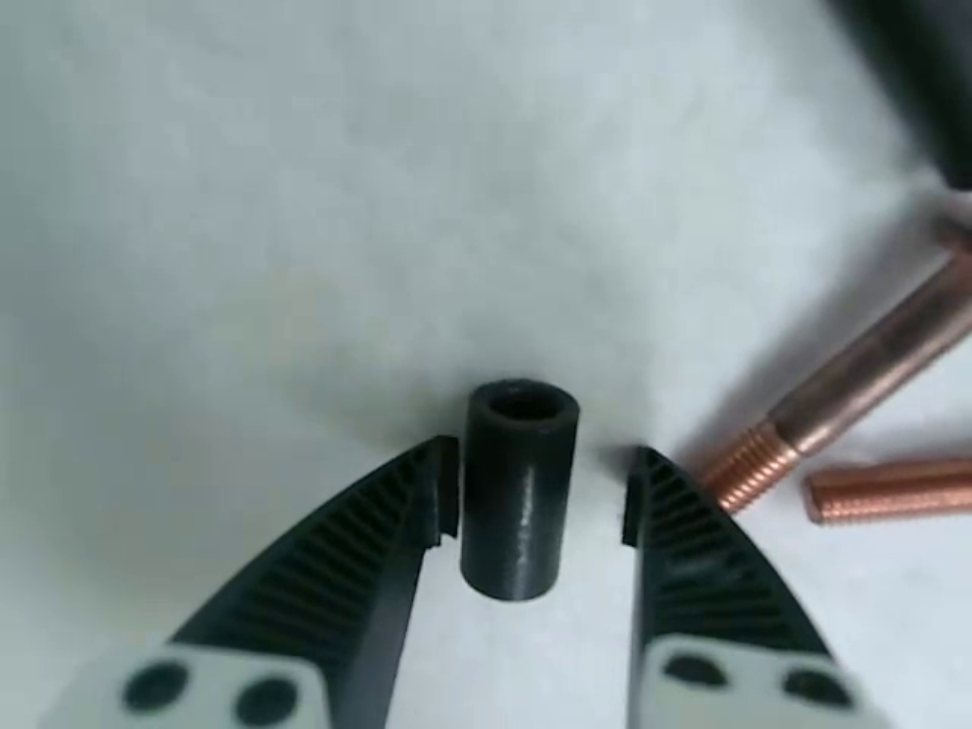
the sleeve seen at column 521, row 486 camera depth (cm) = 12
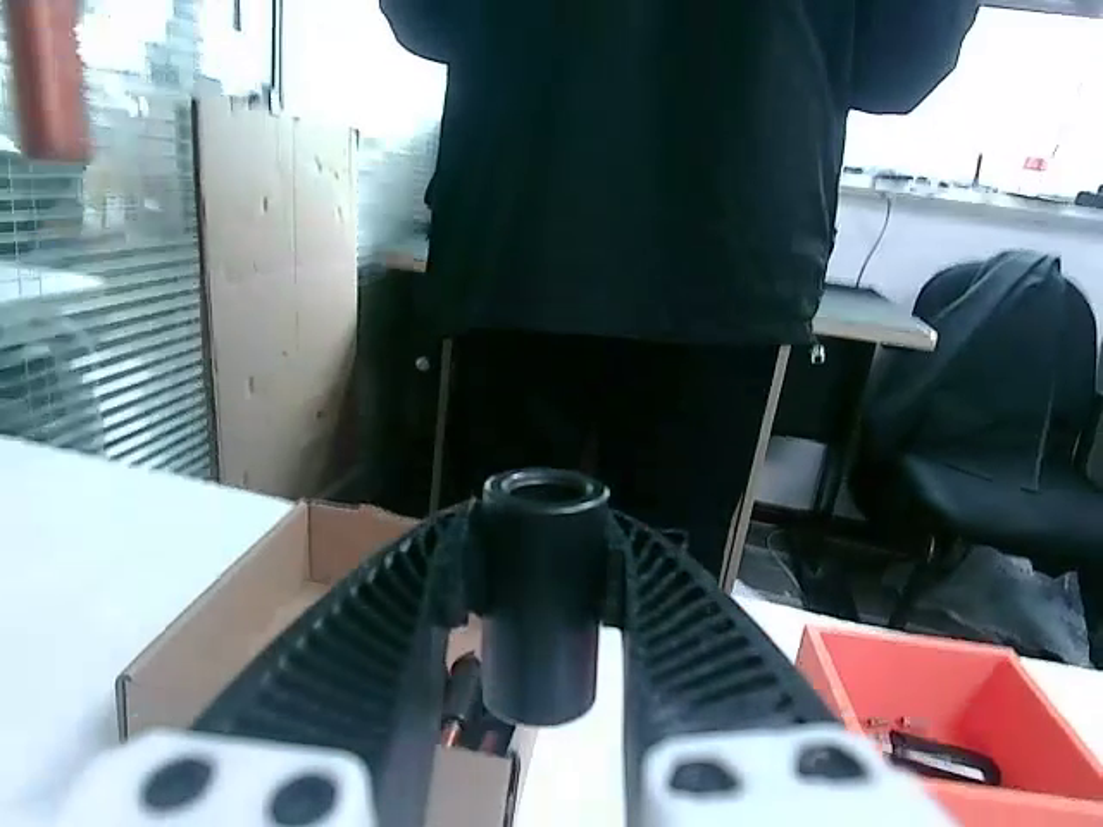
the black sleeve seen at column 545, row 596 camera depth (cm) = 13
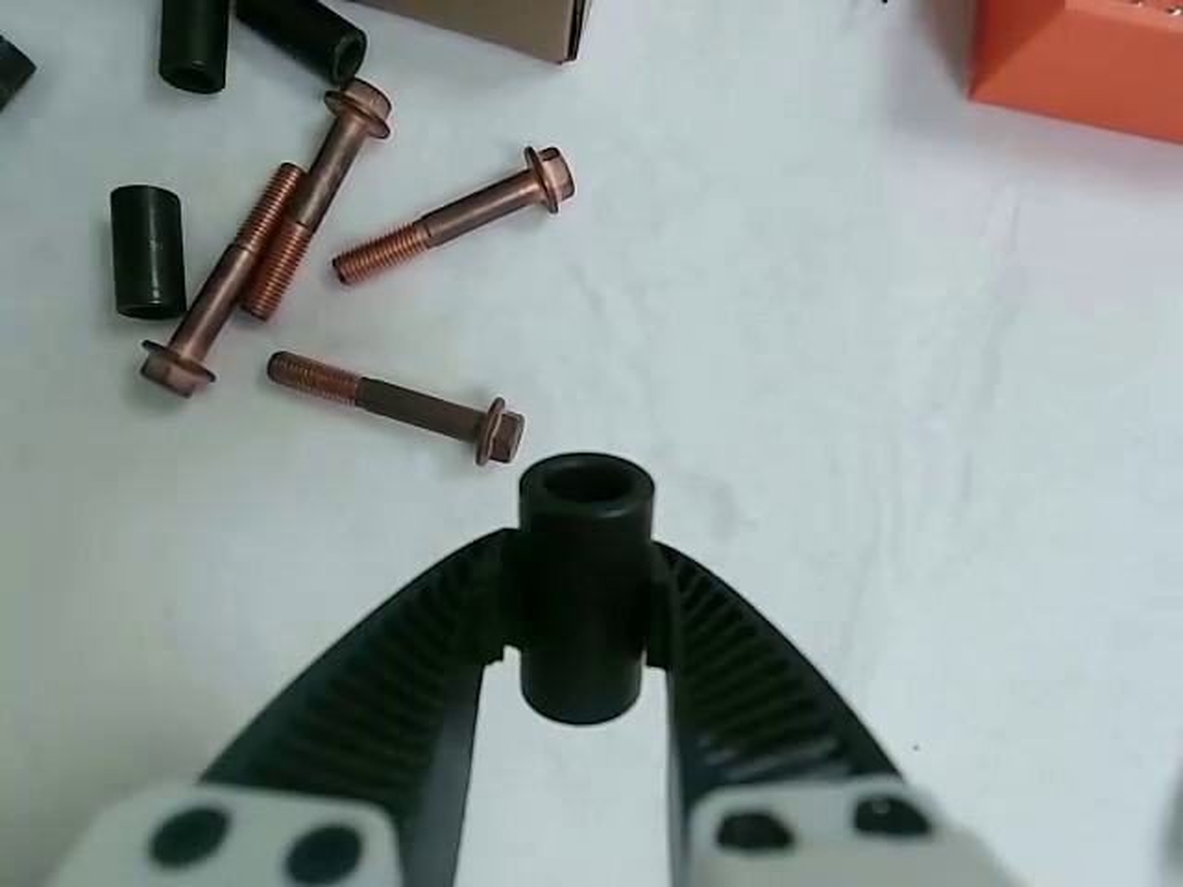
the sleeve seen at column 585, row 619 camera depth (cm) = 13
